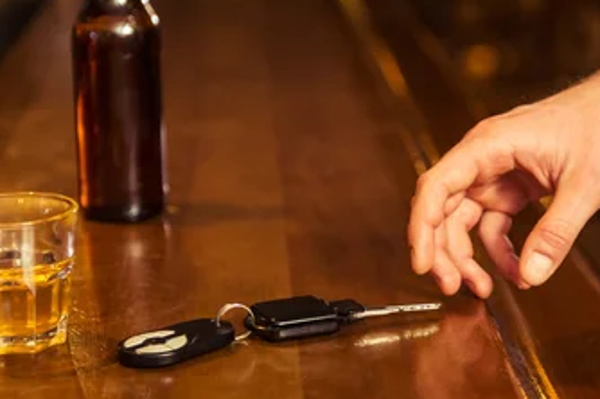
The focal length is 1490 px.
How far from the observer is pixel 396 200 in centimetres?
143

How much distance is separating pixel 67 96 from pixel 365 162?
485 millimetres

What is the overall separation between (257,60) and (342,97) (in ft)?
1.08

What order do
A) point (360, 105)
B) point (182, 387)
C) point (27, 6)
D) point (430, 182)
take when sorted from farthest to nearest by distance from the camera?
point (27, 6) > point (360, 105) > point (430, 182) > point (182, 387)

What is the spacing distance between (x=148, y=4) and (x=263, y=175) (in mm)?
252

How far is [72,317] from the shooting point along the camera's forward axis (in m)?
1.11

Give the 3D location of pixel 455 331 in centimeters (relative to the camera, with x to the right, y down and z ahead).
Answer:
(11, 10, 108)

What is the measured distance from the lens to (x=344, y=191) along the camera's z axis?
57.5 inches

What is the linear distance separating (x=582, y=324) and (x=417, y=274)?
14cm

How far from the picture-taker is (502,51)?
526 centimetres

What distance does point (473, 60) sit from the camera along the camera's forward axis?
528 cm

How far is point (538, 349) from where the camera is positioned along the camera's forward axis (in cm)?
105

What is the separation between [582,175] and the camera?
1.15 meters

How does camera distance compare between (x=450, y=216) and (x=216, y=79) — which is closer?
(x=450, y=216)

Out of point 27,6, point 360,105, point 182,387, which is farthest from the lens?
point 27,6

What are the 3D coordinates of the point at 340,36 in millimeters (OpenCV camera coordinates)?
(65, -263, 2411)

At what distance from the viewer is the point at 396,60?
2.19 meters

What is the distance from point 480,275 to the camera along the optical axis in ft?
3.76

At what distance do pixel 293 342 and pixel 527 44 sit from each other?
4.09 meters

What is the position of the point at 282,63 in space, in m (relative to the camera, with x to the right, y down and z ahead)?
(-0.02, -0.20, 2.17)

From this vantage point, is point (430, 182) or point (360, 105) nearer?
point (430, 182)

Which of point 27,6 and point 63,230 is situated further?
point 27,6

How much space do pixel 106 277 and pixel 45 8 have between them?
151cm
